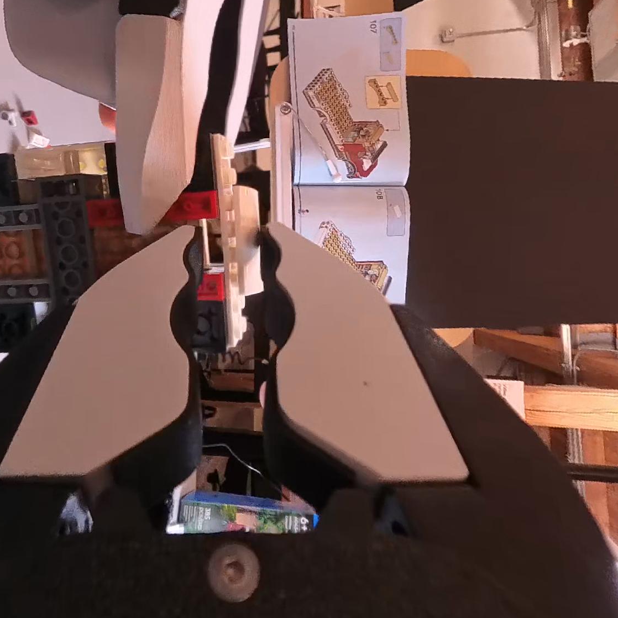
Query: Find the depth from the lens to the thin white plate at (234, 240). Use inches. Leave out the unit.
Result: 4.9
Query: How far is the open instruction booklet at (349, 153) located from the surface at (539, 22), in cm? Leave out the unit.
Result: 511.5
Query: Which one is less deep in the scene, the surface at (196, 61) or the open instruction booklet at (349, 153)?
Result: surface at (196, 61)
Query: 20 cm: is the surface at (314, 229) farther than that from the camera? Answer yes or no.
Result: Yes.
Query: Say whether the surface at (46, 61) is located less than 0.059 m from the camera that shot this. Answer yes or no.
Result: No.
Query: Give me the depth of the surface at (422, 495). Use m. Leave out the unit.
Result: 0.068
